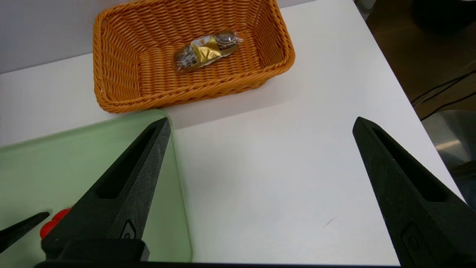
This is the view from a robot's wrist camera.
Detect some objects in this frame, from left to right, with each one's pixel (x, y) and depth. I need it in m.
1. red object: [48, 226]; 0.329 m
2. green tray: [51, 173]; 0.395 m
3. brown wicker basket: [134, 44]; 0.449 m
4. gold wrapped snack: [202, 51]; 0.425 m

